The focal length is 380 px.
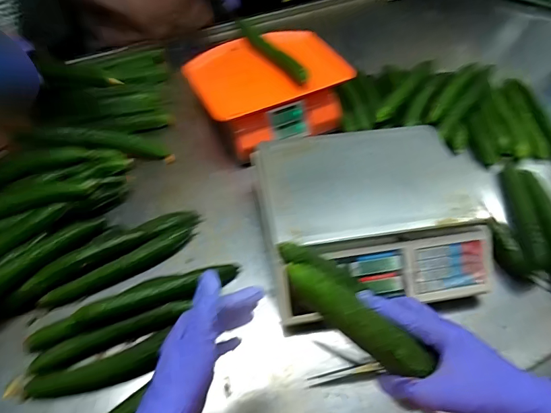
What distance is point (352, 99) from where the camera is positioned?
2.839 ft

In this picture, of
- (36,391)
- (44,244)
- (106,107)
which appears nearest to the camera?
(36,391)

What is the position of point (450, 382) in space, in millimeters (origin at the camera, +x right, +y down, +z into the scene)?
(151, 152, 329)

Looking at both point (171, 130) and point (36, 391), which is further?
point (171, 130)

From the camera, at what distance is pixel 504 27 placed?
48.59 inches

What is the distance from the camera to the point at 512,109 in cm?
84.4

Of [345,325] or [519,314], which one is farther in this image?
[519,314]

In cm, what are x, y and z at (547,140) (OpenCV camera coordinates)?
(56.7, -13.7, 79.6)

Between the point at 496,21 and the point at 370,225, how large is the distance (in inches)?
42.92

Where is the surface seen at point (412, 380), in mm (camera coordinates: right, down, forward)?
(122, 155, 339)

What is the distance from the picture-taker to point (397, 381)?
0.343 m

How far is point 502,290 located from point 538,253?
0.087 meters

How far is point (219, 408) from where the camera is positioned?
51.7 cm

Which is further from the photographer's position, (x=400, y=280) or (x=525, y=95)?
(x=525, y=95)

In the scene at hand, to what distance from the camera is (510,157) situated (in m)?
0.784

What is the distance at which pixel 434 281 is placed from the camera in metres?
0.583

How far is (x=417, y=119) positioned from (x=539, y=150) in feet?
0.848

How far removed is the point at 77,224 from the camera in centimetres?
65.9

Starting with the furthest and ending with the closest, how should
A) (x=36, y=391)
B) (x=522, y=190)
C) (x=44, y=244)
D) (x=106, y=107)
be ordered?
(x=106, y=107)
(x=522, y=190)
(x=44, y=244)
(x=36, y=391)

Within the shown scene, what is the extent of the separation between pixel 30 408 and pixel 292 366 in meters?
0.357

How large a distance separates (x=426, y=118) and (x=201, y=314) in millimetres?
650

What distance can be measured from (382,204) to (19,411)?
0.581 m

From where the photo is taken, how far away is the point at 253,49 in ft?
2.667
